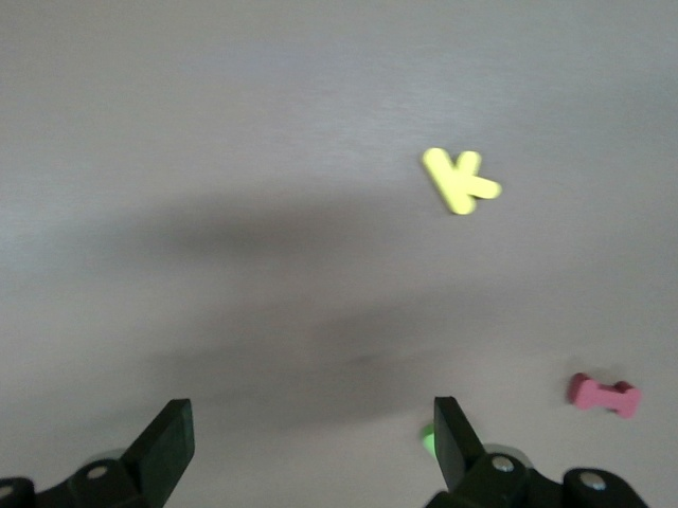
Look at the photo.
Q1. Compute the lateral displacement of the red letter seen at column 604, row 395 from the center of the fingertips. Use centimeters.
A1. About 14.5 cm to the right.

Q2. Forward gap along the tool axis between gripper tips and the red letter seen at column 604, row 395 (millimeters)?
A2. Looks like 40 mm.

